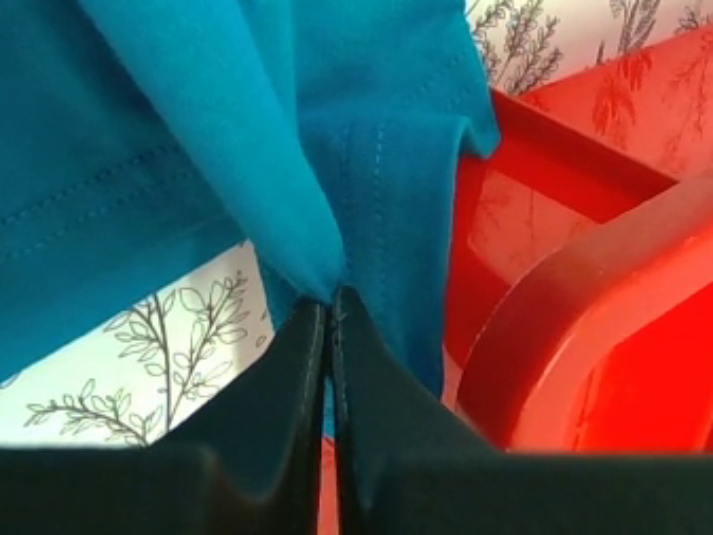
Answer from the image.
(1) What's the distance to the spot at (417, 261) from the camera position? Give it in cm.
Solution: Approximately 15.1 cm.
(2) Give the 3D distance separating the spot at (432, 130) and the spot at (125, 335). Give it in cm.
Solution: approx 7.6 cm
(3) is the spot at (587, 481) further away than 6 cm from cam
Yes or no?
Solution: No.
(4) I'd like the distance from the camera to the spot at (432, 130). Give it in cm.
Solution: Its depth is about 15.0 cm.
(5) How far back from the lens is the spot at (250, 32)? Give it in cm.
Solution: Approximately 13.7 cm.
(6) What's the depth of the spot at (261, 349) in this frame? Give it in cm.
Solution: The depth is 20.0 cm.
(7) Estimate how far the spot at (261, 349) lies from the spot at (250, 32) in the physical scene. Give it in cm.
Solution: Around 8.6 cm, point to point.
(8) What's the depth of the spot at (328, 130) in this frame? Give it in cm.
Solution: Close to 15.1 cm.
